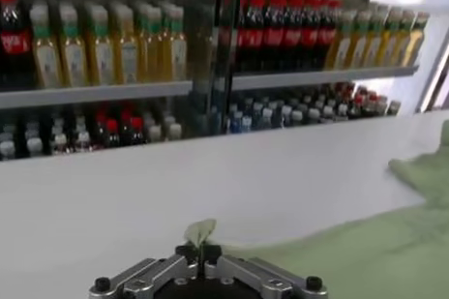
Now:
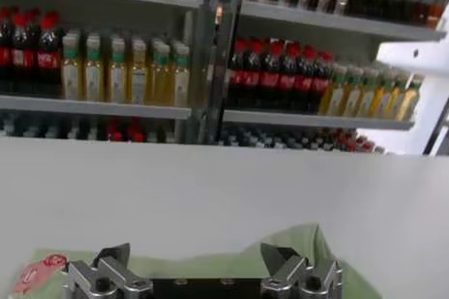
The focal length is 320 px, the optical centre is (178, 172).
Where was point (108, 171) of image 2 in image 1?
[169, 197]
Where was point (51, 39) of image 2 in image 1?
[16, 15]
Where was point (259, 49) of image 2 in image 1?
[260, 2]
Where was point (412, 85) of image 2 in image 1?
[417, 25]
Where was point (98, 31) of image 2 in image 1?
out of view
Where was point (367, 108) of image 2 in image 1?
[373, 57]
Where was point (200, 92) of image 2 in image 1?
[201, 60]
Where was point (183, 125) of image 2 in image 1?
[182, 101]
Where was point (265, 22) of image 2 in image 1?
out of view
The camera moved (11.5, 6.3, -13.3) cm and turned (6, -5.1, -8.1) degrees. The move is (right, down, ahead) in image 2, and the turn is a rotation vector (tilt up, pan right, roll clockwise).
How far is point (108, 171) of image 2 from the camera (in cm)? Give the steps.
Same point in image 1: (169, 197)
Lens distortion: small
Without the rotation = (169, 197) rotated by (-6, 5.1, 8.1) degrees = (192, 232)
Shift in x = 192 - 108 = 84 px
Pixels from centre = 192 - 178 = 14 px
Depth = (focal length · move right - pixels from centre · move ahead) / shift = (320 · 11.5 - 14 · (-13.3)) / 84 = (3680 - (-186.2)) / 84 = 3866.2 / 84 = 46.0 cm
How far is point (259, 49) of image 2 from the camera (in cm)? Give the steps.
Same point in image 1: (260, 2)
Lens distortion: small
Without the rotation = (260, 2) rotated by (-6, 5.1, 8.1) degrees = (307, 53)
Shift in x = 307 - 259 = 48 px
Pixels from centre = 307 - 178 = 129 px
Depth = (focal length · move right - pixels from centre · move ahead) / shift = (320 · 11.5 - 129 · (-13.3)) / 48 = (3680 - (-1715.7)) / 48 = 5395.7 / 48 = 112.4 cm
